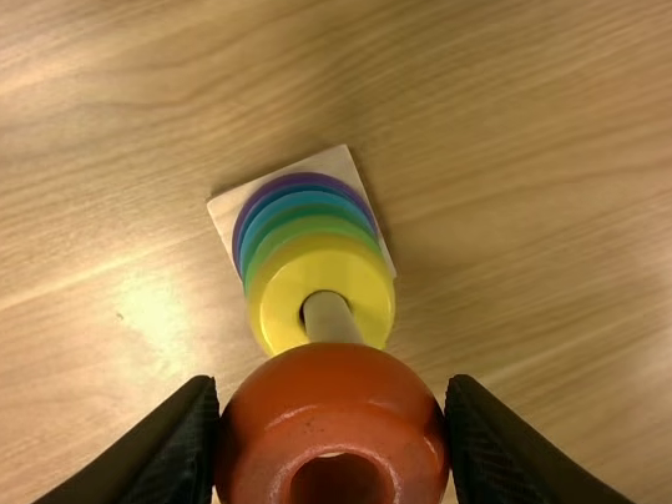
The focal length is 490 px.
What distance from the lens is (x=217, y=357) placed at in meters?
0.302

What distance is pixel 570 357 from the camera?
338mm

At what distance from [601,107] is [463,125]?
0.299 feet

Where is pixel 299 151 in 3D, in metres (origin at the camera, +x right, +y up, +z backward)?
(-0.021, 0.058, -0.282)

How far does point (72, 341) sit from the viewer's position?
0.287 meters

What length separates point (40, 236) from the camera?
0.891 feet

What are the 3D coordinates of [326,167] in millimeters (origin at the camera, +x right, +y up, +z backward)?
(-5, 46, -265)

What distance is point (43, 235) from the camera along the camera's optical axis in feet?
0.891

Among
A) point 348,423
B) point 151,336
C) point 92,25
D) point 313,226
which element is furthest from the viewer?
point 151,336

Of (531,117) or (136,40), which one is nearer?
(136,40)

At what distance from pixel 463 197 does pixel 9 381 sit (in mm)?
295

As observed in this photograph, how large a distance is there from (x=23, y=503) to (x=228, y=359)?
6.24 inches

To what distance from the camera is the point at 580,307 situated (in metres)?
0.331

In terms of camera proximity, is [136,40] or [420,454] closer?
[420,454]

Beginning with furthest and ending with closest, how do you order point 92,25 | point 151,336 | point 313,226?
point 151,336 > point 92,25 > point 313,226

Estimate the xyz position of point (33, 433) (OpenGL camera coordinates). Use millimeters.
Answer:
(-185, -111, -295)

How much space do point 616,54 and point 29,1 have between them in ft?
1.104

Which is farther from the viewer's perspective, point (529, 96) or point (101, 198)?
point (529, 96)

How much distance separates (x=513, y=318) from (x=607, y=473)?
150 mm

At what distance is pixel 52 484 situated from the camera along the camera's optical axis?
0.303 m

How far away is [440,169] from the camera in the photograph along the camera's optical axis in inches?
11.68

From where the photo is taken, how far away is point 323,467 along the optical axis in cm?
9.1

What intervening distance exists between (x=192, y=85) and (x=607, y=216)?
27.2 cm
